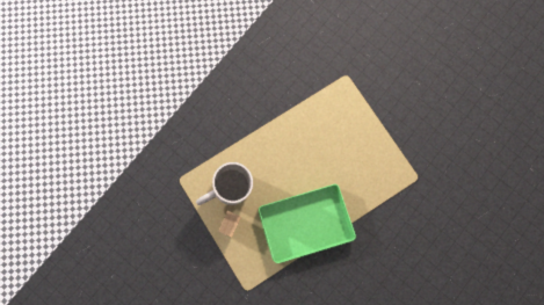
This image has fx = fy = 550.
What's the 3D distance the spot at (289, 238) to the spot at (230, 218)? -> Approximately 119 millimetres
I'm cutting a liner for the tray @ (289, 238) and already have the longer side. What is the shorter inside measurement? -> Approximately 99 millimetres
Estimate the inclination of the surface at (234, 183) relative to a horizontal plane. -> Approximately 0°
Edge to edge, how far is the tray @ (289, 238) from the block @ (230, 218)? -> Approximately 34 millimetres
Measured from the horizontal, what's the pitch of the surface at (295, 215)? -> Approximately 0°
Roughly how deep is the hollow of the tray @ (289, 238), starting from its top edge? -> Approximately 29 millimetres
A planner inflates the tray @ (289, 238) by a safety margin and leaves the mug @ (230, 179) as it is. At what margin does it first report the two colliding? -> Approximately 29 millimetres
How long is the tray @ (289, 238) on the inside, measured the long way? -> Approximately 147 millimetres
